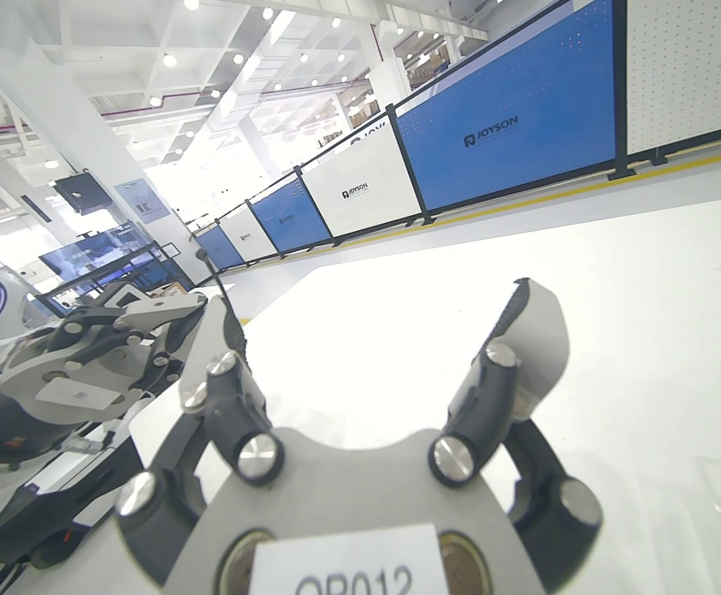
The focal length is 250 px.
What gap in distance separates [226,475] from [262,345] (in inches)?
9.62

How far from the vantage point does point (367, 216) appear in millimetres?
2248

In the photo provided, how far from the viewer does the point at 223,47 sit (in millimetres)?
3573

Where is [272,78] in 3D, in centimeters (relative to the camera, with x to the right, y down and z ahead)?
(-191.5, -368.2, 460.9)

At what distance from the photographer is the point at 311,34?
167.69 inches

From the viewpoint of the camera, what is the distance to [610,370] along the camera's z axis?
0.22m

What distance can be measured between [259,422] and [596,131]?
1854 mm

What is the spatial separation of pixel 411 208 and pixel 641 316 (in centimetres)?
187.4

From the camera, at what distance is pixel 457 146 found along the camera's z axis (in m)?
1.57

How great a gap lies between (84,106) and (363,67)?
4.65 metres

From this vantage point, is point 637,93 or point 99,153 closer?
point 637,93

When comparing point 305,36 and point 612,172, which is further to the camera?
point 305,36

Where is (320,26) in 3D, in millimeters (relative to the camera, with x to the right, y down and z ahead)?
(-952, -4220, 4199)

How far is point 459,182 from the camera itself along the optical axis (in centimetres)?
168.6

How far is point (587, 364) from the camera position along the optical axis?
0.23 meters

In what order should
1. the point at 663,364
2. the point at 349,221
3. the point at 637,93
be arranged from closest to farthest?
the point at 663,364 → the point at 637,93 → the point at 349,221

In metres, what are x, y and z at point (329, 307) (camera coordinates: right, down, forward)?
(-0.101, 0.060, 0.530)

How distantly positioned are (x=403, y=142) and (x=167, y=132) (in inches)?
195.37

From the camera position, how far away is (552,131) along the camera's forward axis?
1.35 m

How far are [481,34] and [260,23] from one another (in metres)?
4.28

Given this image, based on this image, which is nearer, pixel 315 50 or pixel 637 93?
pixel 637 93

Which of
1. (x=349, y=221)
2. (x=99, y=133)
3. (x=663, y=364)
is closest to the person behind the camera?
(x=663, y=364)

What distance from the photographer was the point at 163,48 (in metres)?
3.19
